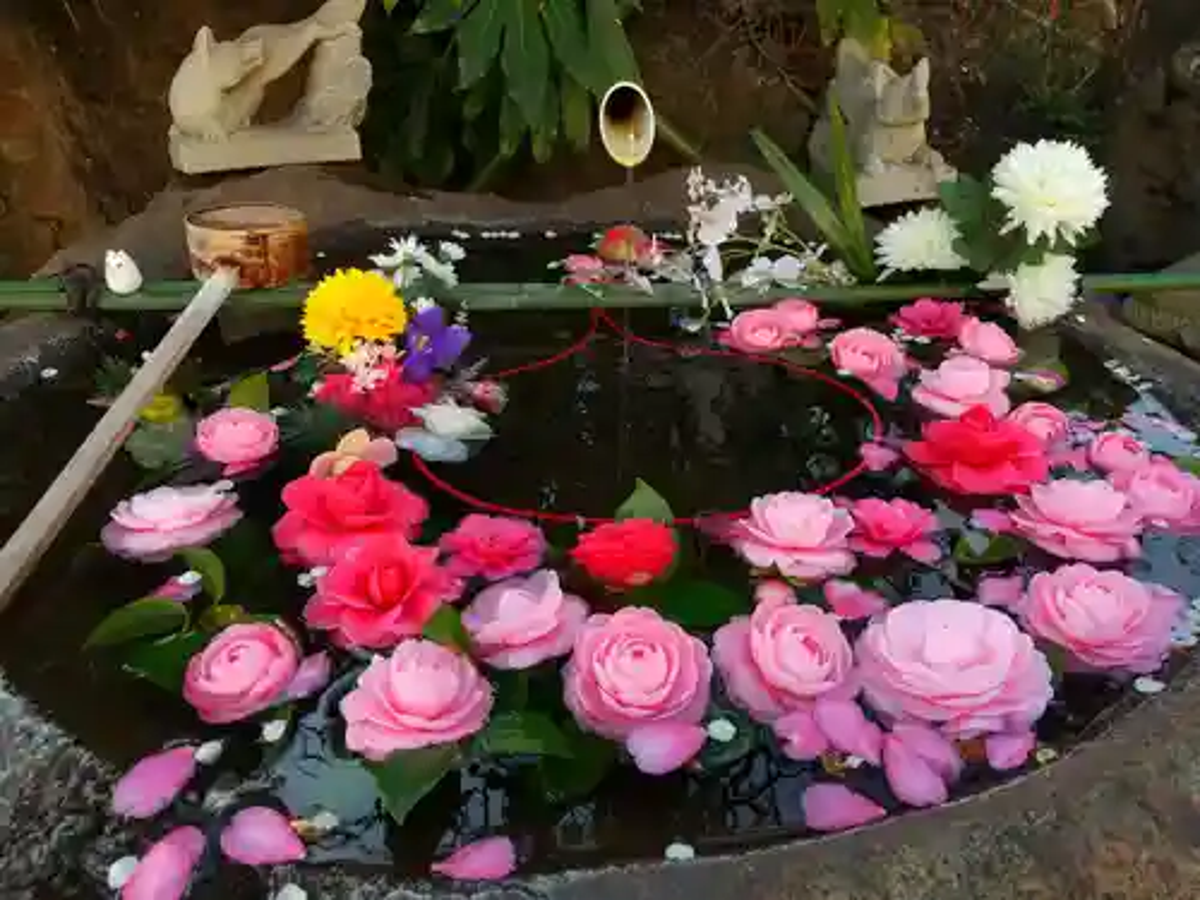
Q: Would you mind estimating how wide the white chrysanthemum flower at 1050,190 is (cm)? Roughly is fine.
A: 9
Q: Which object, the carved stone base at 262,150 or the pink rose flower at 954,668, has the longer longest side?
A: carved stone base
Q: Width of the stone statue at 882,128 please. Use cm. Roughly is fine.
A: 13
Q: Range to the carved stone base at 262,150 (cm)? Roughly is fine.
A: 189
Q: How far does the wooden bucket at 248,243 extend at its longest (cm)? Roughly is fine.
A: 9
